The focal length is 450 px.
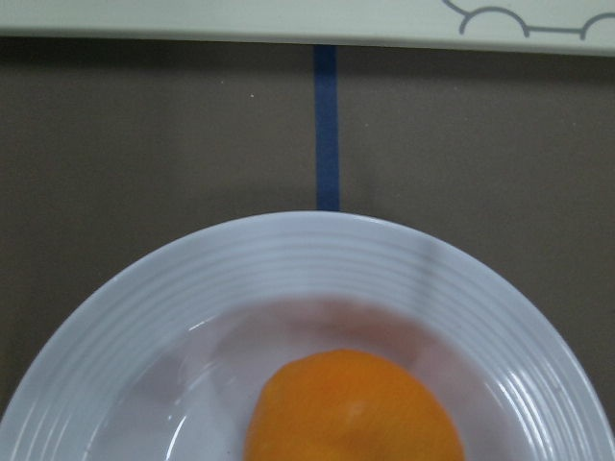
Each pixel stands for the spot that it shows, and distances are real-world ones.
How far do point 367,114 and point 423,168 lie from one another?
3.3cm

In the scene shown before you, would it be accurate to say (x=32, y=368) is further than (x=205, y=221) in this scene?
No

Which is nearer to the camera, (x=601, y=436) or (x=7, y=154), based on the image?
(x=601, y=436)

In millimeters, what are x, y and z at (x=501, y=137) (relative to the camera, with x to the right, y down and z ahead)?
(84, -41, 193)

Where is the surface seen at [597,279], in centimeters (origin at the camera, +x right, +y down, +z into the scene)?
(12.4, 2.0, 19.0)

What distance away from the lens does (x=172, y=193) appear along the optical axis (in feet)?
0.617

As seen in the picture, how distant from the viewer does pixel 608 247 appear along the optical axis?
19.1 cm

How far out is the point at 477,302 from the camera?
0.159 metres

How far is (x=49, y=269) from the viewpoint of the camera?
7.27 inches

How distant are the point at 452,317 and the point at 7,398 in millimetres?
179

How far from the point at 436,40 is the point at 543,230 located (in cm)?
9.4

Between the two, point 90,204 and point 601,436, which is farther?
point 90,204

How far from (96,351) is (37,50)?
132 mm

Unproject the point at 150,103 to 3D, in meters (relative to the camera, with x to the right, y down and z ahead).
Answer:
(-0.067, -0.055, 0.190)

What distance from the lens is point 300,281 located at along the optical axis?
16.2 centimetres

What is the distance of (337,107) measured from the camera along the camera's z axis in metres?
0.192

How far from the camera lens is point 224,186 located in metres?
0.189

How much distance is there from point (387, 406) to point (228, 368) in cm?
6.4

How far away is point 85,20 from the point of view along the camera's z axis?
0.187 m

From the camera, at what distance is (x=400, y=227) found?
0.157 metres

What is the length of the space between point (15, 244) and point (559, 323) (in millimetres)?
231
